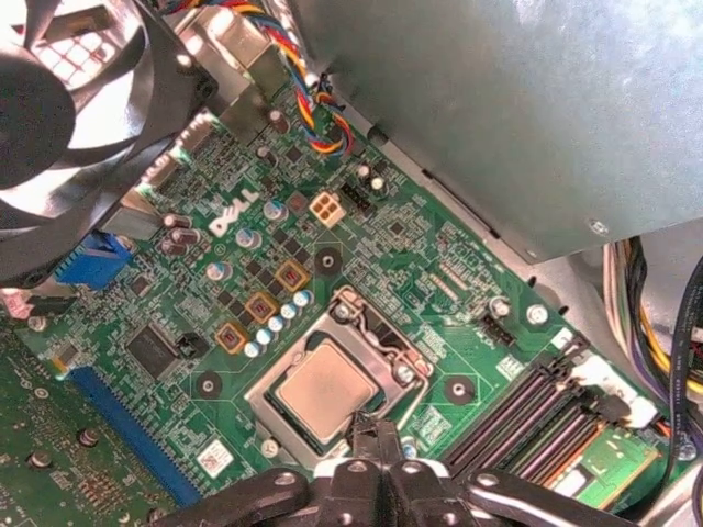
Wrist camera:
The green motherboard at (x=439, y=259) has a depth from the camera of 18.4 cm.
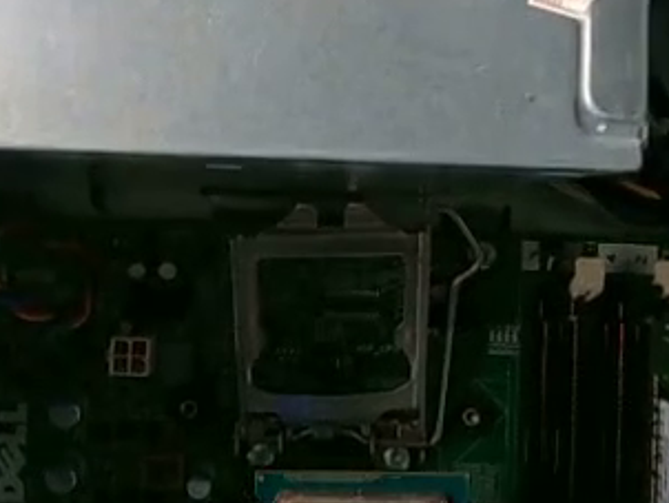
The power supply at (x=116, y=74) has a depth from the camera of 9.1 cm.
